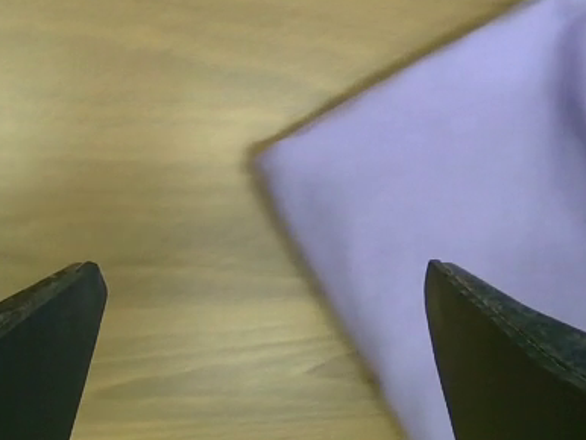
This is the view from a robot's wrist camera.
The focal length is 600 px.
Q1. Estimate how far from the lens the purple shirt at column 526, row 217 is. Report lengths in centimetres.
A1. 32.8 centimetres

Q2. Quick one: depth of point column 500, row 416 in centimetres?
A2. 10.3 centimetres

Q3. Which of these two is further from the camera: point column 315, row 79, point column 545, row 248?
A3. point column 545, row 248

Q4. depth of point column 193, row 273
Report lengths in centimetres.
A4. 26.1 centimetres

